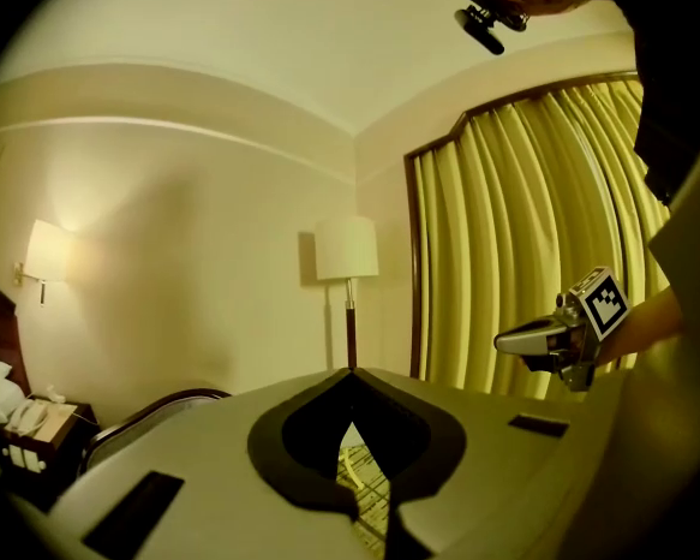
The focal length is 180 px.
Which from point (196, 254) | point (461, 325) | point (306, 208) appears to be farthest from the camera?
point (306, 208)

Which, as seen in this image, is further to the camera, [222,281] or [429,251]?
[429,251]

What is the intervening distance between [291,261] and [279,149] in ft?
2.739

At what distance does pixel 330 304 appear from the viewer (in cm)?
131.0

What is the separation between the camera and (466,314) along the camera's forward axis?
96.5 cm

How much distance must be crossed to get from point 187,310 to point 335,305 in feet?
3.070

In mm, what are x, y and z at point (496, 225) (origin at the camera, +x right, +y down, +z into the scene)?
(853, -319, 861)

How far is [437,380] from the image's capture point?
3.505 feet

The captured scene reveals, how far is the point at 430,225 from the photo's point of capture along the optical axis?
1148 millimetres

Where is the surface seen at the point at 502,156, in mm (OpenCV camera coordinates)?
(940, -763, 785)

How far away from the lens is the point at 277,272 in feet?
3.525

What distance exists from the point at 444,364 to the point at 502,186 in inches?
46.37

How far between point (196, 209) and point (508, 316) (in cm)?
181.2

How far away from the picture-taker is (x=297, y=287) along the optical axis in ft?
3.777

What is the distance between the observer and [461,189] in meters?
0.988

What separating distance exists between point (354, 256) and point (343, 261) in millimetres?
71

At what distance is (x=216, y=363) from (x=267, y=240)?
29.98 inches

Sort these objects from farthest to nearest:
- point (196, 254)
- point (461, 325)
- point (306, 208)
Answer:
point (306, 208), point (461, 325), point (196, 254)

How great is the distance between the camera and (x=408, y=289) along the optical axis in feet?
4.007

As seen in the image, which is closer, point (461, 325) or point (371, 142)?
point (461, 325)

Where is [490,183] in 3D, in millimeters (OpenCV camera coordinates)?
(855, -591, 859)

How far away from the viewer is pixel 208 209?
810 millimetres

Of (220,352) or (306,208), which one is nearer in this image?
(220,352)
